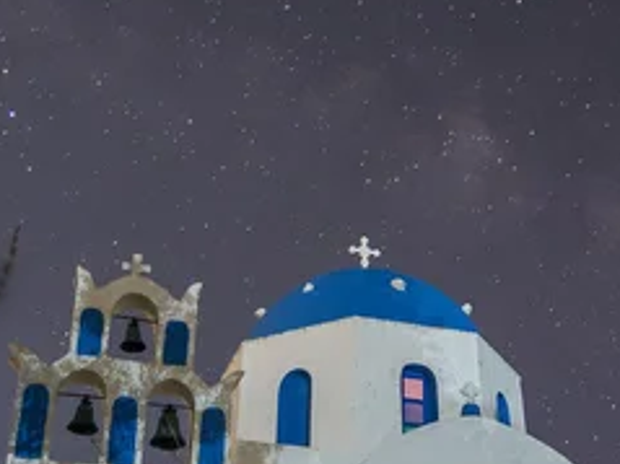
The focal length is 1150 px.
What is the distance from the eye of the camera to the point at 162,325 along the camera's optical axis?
23029 millimetres

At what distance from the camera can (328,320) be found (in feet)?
91.1

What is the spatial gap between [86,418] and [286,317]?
791 centimetres

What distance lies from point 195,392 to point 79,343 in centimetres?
248

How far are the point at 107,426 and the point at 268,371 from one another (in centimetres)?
673

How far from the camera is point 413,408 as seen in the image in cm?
2674

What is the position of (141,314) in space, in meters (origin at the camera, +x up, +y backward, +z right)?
(-1.71, -23.34, -3.42)

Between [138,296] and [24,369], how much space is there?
2.80 meters

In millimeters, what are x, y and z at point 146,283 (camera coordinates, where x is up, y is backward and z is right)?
(-1073, -23223, -3298)

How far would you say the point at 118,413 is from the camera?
71.5ft

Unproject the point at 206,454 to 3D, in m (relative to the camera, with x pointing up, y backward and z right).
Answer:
(-4.30, -21.90, -1.99)

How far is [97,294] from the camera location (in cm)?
2295

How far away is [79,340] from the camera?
22.5m

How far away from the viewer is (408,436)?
2256cm

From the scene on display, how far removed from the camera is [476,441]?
22988 mm

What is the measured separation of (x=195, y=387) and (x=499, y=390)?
29.5 feet

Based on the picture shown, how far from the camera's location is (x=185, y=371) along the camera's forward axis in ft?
73.9

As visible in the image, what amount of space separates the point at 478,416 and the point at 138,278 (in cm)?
820
